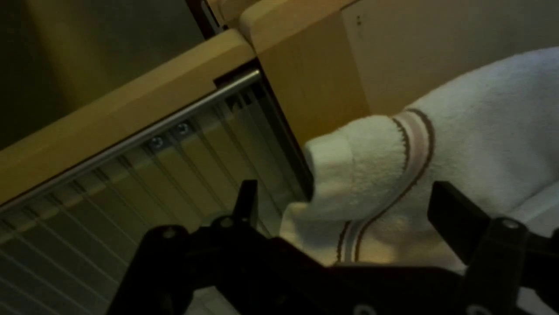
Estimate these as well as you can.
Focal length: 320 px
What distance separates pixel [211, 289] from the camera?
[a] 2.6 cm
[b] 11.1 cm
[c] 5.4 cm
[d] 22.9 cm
d

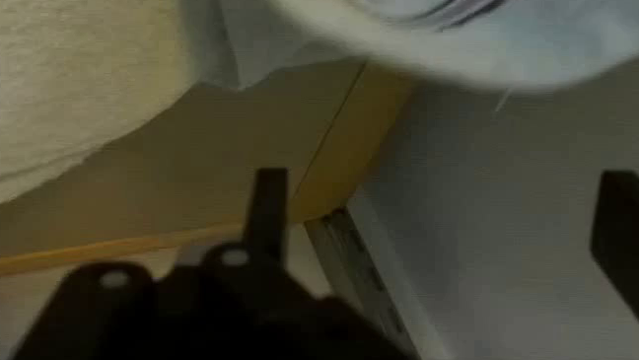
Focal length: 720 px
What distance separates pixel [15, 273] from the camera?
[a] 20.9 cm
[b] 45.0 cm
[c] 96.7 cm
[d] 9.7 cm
b

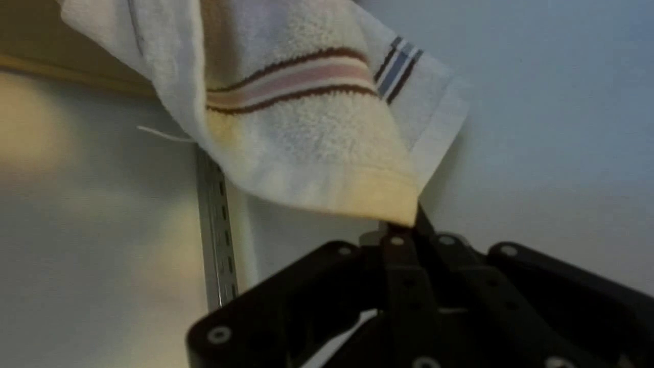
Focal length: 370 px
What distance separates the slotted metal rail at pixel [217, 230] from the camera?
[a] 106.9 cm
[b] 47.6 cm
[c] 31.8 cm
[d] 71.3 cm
b

